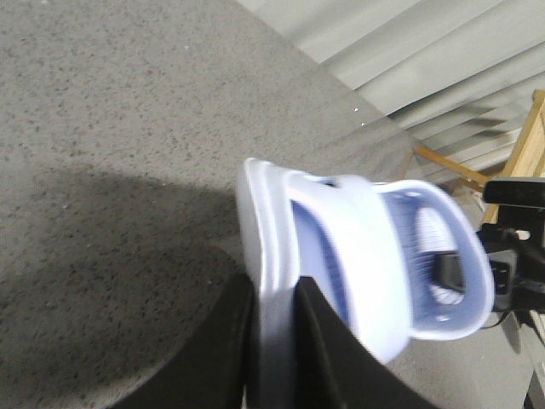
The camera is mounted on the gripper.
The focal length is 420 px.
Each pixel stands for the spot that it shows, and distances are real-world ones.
How far off is the point at <36, 152> from the point at <200, 301>?
5.0 inches
Guess how far the point at <54, 25> is from the lens.
9.9 inches
The point at <123, 365> — depth?
8.3 inches
What is the distance between the camera and the point at <265, 83>?
18.1 inches
